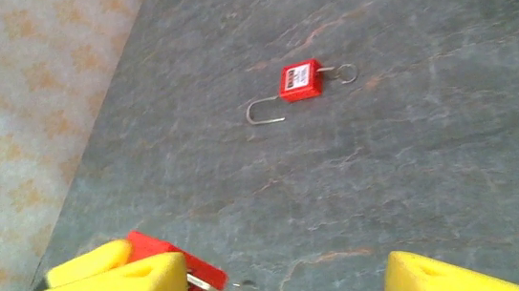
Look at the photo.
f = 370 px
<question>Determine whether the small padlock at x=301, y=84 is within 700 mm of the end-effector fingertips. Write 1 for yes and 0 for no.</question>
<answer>1</answer>
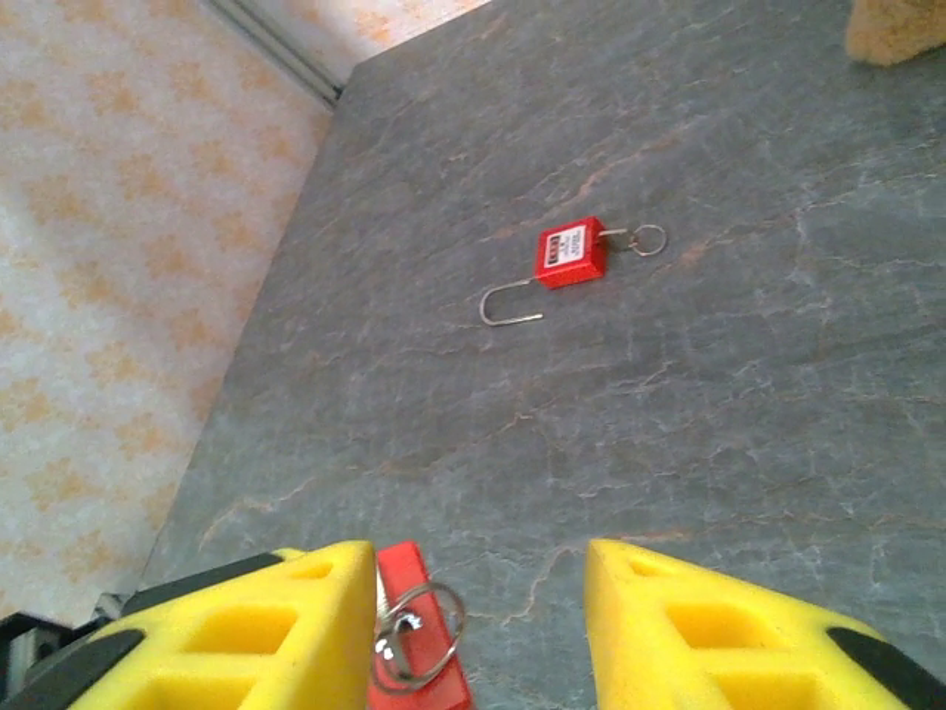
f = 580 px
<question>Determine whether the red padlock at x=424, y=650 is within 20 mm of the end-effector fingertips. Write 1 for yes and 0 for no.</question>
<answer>0</answer>
